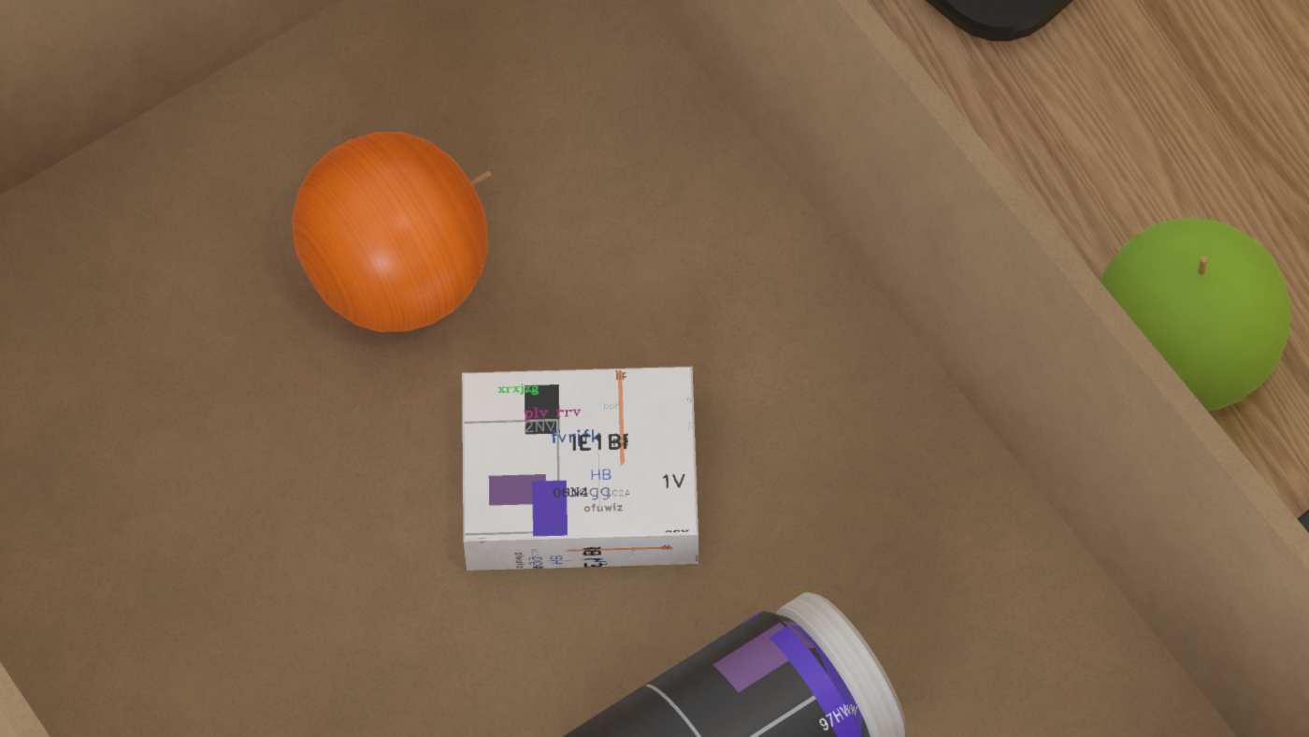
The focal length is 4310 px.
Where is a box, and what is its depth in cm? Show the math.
Position in the image: (579, 469)
Endpoints: (463, 471), (695, 465)
Size in the image = sqrt((695 - 463)^2 + (471 - 465)^2) = 232 px
Real size ≈ 8.8 cm
Distance from the camera = focal length * real size / size in the image = 4310 * 8.8 / 232 = 163.5 cm
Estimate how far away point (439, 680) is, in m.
1.624
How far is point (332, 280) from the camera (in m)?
1.643
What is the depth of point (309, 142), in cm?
173.1
